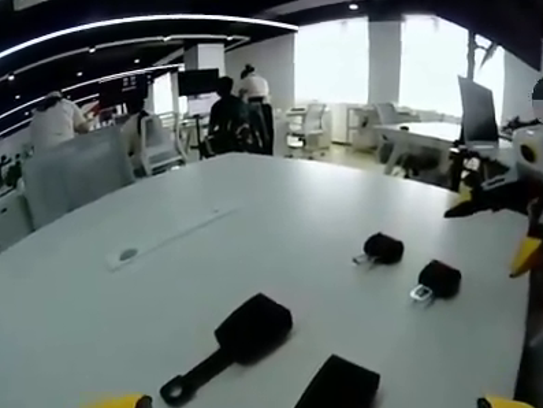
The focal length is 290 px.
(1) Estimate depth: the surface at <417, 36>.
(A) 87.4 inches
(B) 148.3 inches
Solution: B
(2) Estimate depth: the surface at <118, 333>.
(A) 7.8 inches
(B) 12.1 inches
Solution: B
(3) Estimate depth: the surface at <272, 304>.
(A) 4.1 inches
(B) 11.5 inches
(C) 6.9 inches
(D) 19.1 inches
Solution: B
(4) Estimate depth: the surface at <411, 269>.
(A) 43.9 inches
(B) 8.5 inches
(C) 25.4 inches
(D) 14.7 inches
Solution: D
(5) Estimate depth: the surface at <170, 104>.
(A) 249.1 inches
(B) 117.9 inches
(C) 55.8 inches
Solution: A
